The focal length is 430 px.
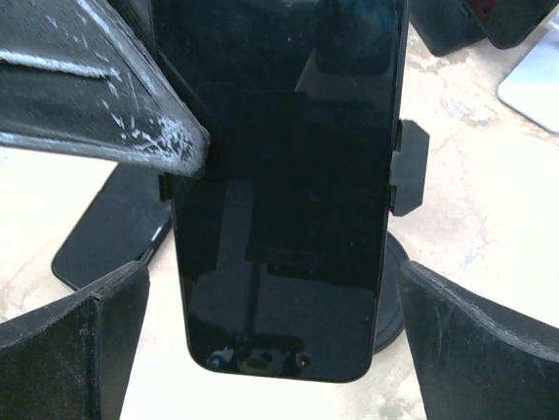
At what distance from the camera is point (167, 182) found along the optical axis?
13.1 centimetres

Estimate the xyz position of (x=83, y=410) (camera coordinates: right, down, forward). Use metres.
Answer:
(-0.047, 0.047, 0.097)

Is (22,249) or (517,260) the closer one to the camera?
(517,260)

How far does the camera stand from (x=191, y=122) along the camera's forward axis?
0.12 m

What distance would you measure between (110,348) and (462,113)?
1.146 ft

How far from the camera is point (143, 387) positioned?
12.87 inches

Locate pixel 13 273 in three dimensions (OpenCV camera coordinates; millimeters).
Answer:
(-238, 56, 371)

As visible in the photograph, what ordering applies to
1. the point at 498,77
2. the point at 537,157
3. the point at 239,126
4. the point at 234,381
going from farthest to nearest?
the point at 498,77, the point at 537,157, the point at 234,381, the point at 239,126

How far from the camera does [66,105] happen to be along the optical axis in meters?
0.12

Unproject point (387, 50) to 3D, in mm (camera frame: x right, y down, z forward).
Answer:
(28, -42, 113)

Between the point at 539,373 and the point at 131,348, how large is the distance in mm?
109

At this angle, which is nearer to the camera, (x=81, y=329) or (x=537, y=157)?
(x=81, y=329)

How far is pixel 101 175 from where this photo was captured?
391 millimetres

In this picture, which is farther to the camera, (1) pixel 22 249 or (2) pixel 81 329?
(1) pixel 22 249

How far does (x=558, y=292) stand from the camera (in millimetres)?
315

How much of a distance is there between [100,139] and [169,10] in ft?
0.13

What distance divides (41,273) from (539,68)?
1.536 feet

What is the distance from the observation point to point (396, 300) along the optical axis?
32.1 cm

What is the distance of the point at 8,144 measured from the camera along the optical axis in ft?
0.39

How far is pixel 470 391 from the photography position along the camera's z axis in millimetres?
93

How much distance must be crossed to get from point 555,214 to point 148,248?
0.33 metres

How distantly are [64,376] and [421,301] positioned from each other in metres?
0.10

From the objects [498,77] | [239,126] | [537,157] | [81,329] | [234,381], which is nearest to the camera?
[81,329]
